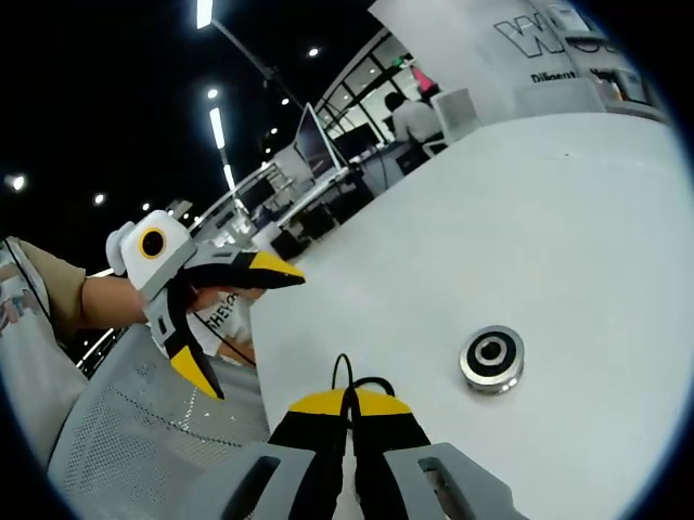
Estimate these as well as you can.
Input: Seen from the camera, which is farther off, point (187, 372) or point (405, 336)?
Output: Point (405, 336).
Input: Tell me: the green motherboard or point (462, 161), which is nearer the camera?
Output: I can't spot any green motherboard.
Input: How far from the camera would you say the wheel is?
Output: 10.9 cm.
